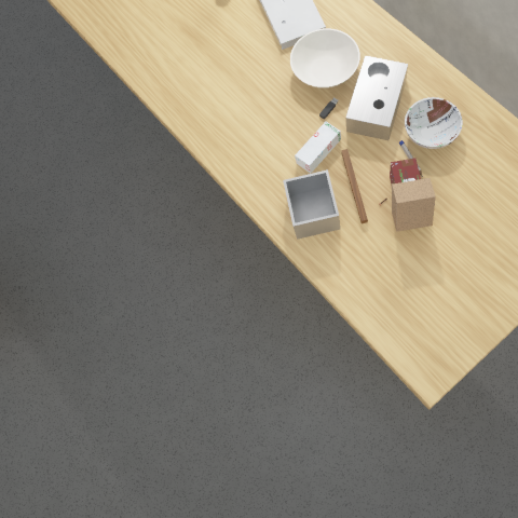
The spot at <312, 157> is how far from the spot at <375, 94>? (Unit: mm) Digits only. 177
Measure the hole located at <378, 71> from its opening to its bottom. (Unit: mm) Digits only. 18
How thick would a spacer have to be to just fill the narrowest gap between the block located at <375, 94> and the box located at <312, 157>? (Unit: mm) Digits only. 21
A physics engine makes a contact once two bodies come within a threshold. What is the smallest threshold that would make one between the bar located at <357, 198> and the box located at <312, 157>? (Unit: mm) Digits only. 21
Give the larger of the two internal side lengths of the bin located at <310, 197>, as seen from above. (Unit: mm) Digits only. 86
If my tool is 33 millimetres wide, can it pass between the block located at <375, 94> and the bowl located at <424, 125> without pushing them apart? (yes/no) No
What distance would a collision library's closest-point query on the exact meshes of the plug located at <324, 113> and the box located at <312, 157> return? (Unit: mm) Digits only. 25
